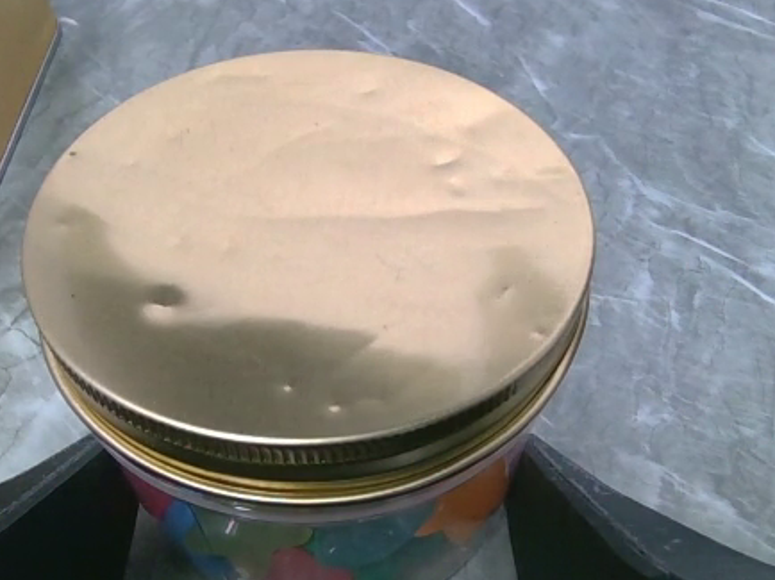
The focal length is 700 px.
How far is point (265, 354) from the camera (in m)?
0.086
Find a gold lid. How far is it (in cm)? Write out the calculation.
Location: (304, 261)
Edges: (24, 264), (590, 264)
Apparent size = 590 - 24 = 566 px
True size ≈ 7.7 cm
Distance from the camera = focal length · true size / apparent size = 700 · 7.7 / 566 = 9.5 cm
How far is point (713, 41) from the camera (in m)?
0.258
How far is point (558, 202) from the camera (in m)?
0.101
